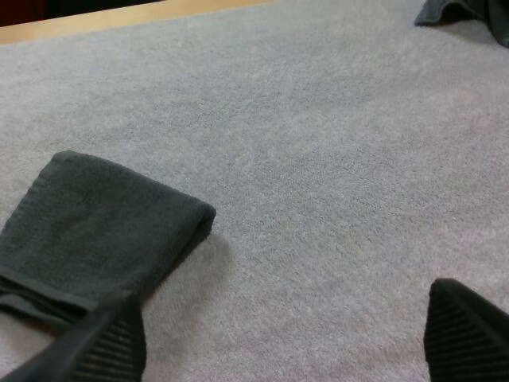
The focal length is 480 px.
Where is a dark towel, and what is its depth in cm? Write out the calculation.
Pixel: (96, 230)
Edges: (63, 326), (131, 171)
Size in the image = √((131 - 63)² + (326 - 171)²) = 169 px
Actual size ≈ 12.3 cm
Distance = focal length · actual size / size in the image = 480 · 12.3 / 169 = 34.9 cm
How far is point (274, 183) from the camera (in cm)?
44.6
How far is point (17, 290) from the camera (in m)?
0.352
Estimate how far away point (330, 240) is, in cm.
40.0
